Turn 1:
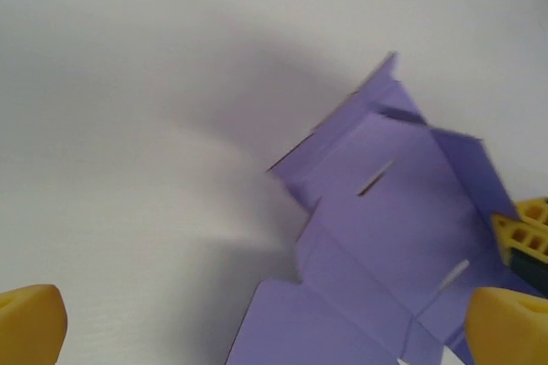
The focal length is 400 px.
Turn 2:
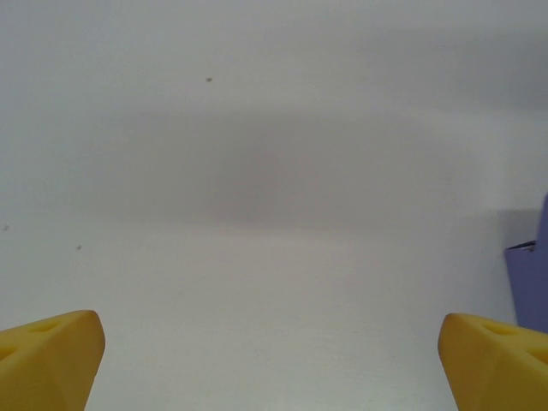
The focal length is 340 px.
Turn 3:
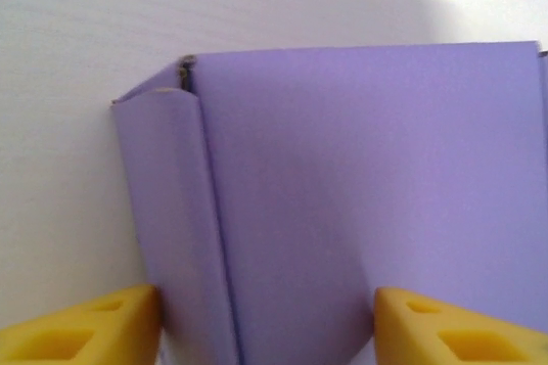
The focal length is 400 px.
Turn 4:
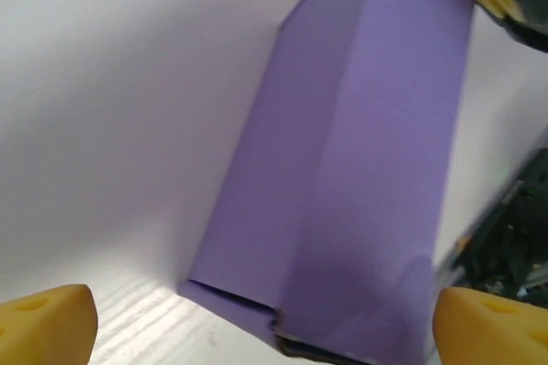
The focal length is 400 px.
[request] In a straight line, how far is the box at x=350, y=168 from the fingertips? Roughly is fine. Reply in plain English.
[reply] The box at x=350, y=168 lies roughly 39 millimeters from the fingertips.
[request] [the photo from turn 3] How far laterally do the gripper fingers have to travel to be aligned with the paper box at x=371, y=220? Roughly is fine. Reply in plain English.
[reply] In the left-right direction, the paper box at x=371, y=220 is displaced from the claw by 24 millimeters to the right.
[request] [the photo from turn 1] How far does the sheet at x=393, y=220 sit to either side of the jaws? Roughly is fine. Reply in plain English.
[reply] The left-right offset of the sheet at x=393, y=220 with respect to the end effector is 86 millimeters to the right.
